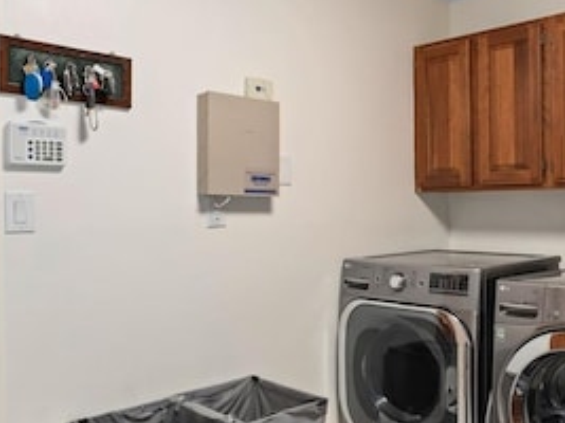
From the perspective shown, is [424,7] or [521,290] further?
[424,7]

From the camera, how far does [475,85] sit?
2822 mm

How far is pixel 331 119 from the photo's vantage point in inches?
110

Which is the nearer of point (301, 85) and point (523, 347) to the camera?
point (523, 347)

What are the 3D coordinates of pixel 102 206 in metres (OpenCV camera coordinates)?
(-0.55, -0.01, 2.16)

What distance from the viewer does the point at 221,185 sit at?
234 cm

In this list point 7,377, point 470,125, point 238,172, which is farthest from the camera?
point 470,125

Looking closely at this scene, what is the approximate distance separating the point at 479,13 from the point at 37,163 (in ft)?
7.50

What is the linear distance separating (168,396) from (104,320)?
14.2 inches

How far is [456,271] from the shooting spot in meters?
2.31

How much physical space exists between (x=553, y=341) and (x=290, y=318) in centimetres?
108

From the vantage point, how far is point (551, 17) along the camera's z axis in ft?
8.18

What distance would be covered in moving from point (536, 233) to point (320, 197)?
108 cm

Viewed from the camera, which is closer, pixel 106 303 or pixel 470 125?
pixel 106 303

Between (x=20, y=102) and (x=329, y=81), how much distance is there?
125 centimetres

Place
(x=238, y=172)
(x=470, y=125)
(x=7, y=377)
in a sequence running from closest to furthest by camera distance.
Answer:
(x=7, y=377) < (x=238, y=172) < (x=470, y=125)

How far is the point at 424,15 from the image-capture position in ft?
10.5

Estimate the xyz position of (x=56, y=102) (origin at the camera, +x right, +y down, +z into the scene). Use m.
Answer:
(-0.65, -0.32, 2.04)

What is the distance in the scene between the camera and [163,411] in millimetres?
2215

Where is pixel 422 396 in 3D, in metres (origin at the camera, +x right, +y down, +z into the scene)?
(0.57, 0.75, 2.46)

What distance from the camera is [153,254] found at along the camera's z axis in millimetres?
2264

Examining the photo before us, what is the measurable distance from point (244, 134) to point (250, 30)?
437 mm

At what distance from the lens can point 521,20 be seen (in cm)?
299
